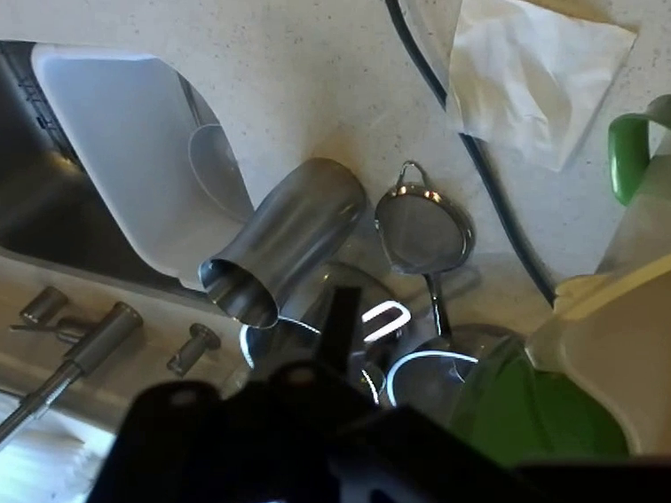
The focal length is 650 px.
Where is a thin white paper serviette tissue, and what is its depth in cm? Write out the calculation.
Location: (537, 58)
Endpoints: (450, 56), (600, 102)
Size in the image = √((600 - 450)² + (102 - 56)²) = 157 px
Real size ≈ 11.7 cm
Distance = focal length × real size / size in the image = 650 × 11.7 / 157 = 48.4 cm
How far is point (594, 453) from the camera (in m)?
0.35
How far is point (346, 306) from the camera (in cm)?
14.4
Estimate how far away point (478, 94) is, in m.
0.51
